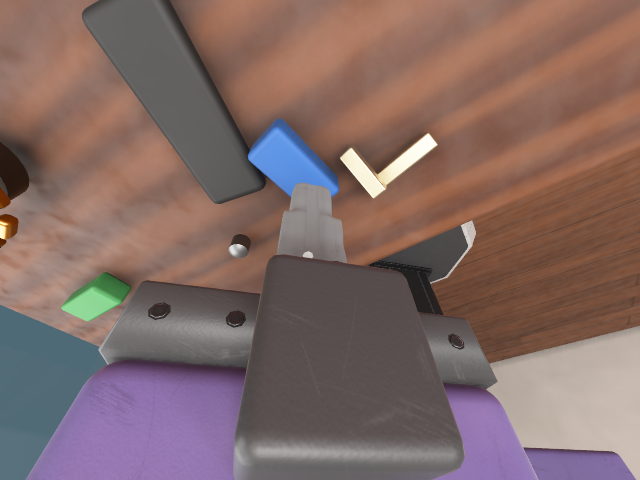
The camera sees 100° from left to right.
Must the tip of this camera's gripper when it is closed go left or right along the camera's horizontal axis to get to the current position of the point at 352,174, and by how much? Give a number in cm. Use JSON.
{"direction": "right", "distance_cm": 3.9}

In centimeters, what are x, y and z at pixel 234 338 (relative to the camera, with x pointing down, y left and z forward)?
(2.3, 2.0, 6.3)

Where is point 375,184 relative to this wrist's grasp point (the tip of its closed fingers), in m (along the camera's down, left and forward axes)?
(-0.029, -0.057, 0.084)

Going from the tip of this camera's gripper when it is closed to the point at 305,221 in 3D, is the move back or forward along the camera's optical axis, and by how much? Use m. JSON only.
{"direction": "back", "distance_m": 0.038}

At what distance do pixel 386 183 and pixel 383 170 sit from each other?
12mm

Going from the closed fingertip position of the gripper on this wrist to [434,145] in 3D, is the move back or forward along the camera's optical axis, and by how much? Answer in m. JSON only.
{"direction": "forward", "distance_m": 0.073}

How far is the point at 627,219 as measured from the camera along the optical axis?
121.3 cm

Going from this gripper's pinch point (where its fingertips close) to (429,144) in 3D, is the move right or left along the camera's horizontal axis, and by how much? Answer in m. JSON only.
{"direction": "right", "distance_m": 0.101}

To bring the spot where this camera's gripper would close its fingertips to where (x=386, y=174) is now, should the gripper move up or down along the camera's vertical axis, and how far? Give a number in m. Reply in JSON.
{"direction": "up", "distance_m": 0.041}

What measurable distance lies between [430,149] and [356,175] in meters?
0.067

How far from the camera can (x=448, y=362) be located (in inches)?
2.76

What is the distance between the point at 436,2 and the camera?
18.4cm

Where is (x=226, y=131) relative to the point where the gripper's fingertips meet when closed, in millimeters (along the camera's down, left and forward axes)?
(-69, 70, 64)

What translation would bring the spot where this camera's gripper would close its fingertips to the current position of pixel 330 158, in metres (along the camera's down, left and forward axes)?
(-0.057, -0.017, 0.099)

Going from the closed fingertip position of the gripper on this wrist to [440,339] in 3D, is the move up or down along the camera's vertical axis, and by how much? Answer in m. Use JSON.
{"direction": "down", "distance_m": 0.049}

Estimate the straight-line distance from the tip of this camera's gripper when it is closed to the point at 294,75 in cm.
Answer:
12.3

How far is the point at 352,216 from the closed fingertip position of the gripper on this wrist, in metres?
0.149

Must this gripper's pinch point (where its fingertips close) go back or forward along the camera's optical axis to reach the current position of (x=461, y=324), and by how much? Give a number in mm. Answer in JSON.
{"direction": "back", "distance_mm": 76}

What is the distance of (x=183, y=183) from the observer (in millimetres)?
270

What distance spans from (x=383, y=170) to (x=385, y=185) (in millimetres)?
14
